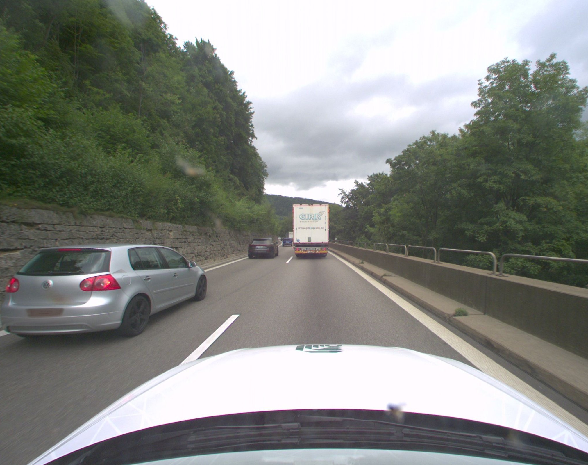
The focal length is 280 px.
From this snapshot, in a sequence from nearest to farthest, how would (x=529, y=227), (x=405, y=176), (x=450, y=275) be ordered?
(x=450, y=275), (x=529, y=227), (x=405, y=176)

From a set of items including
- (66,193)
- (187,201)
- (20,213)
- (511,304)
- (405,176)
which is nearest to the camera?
(511,304)

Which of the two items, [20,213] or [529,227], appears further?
[529,227]

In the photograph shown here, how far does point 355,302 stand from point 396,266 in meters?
4.26

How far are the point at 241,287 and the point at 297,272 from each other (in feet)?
12.9

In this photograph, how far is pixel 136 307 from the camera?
4.63m

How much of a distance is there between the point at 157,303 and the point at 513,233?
1473cm

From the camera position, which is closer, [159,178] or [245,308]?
[245,308]

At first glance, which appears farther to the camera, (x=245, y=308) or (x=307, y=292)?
(x=307, y=292)

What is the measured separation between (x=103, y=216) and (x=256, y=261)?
1061cm

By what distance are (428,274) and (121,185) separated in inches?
425

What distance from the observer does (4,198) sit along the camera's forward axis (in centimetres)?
689

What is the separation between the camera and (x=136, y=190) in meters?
11.4

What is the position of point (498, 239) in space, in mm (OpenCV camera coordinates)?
(10763, 353, 14003)

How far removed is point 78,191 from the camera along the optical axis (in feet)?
28.7

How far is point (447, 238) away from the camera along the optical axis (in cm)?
2103

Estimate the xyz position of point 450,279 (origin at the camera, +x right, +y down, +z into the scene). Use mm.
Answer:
(3599, 1051, 6184)

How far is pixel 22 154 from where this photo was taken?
722cm

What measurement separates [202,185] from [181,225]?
3.26 metres

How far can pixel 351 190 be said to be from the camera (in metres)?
60.8

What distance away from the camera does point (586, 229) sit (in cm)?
1093

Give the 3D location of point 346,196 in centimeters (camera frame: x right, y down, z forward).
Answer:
(1181, -782, 6130)

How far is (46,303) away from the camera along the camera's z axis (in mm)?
3389
